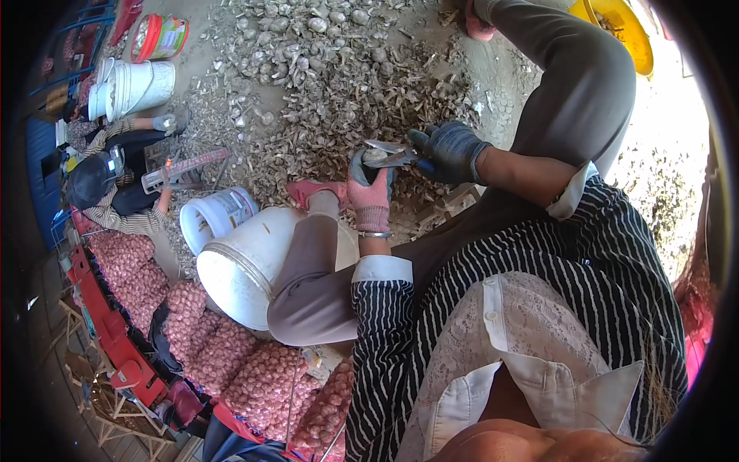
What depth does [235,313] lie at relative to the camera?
0.664 m

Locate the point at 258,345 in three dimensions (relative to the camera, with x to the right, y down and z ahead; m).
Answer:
(-0.729, 0.796, 1.347)

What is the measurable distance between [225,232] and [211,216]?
7.7 cm

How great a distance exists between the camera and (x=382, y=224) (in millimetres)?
394

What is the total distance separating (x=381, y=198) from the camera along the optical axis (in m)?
0.389

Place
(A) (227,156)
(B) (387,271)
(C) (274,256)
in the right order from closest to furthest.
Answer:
1. (B) (387,271)
2. (C) (274,256)
3. (A) (227,156)

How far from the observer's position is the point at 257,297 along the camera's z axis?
2.552 feet

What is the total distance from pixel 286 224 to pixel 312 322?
38.7cm

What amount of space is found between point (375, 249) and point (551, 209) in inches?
11.33

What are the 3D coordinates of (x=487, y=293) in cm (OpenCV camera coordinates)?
(14.4, 7.6, 24.3)

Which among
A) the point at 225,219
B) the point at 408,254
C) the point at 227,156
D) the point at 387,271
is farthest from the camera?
the point at 227,156

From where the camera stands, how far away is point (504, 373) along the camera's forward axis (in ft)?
0.488

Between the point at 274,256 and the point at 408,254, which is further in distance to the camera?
the point at 274,256

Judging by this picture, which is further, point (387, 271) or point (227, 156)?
point (227, 156)

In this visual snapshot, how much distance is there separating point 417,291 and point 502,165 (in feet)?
0.855

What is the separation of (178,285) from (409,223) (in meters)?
1.566

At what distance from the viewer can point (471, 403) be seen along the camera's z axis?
14.3 centimetres

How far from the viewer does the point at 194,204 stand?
26.43 inches

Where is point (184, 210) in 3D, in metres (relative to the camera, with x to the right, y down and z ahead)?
(-0.678, -0.069, 0.693)

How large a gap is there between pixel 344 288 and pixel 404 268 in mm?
145

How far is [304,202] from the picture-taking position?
69.0 centimetres

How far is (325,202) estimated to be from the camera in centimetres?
66.9
